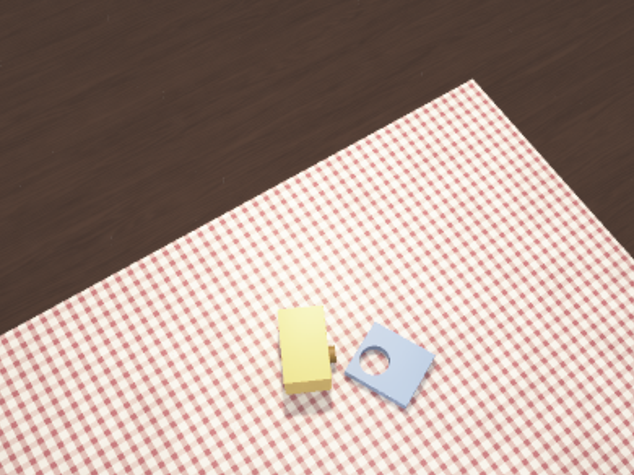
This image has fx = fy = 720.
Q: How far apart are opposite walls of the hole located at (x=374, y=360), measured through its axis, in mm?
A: 39 mm
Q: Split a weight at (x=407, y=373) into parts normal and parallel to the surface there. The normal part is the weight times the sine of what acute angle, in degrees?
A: 90°
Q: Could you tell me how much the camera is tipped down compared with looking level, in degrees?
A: 62°
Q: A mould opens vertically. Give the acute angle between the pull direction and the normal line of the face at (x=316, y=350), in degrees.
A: 0°
